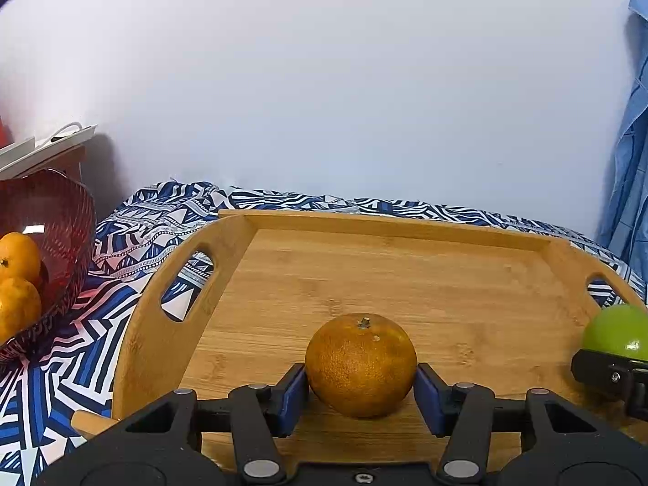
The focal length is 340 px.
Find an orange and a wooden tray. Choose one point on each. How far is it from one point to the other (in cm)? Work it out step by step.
Orange: pixel (362, 365), depth ≈ 13.3 cm
Wooden tray: pixel (402, 279), depth ≈ 26.9 cm
Difference across the image ≈ 4.9 cm
Depth difference = 26.9 - 13.3 = 13.6 cm
Distance = √(difference across the image² + depth difference²) = √(4.9² + 13.6²) = 14.5 cm
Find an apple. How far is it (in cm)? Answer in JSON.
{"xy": [623, 333], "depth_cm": 15.1}
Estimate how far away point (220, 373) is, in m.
0.18
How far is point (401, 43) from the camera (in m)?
0.40
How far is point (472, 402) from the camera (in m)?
0.09
